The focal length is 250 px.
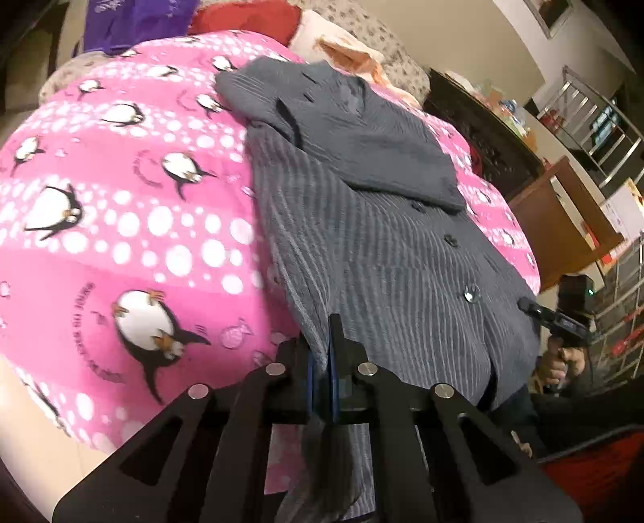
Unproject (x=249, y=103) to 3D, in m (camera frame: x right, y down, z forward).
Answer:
(-0.079, -0.183, 0.235)

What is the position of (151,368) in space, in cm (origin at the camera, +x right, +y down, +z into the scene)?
(-8.2, 5.2, 9.2)

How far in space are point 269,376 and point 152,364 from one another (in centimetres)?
6.9

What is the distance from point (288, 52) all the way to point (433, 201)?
419 mm

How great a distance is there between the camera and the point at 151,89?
0.20 meters

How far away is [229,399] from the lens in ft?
0.22

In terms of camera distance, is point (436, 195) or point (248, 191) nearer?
point (248, 191)

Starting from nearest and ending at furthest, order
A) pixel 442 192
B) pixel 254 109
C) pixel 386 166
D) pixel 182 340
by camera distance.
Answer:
pixel 182 340, pixel 254 109, pixel 386 166, pixel 442 192

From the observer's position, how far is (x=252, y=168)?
217mm

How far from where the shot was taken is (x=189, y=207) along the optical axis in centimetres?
15.8

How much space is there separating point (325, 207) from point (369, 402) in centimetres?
15.3

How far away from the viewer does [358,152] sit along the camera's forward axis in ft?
0.96

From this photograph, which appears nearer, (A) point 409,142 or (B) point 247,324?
(B) point 247,324

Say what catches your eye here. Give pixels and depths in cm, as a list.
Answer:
- bed (120, 241): 11.5 cm

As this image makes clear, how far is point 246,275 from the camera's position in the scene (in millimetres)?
153

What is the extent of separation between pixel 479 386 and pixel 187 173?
31.3cm

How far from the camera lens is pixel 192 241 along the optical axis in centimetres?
14.6

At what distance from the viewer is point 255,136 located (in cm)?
21.1
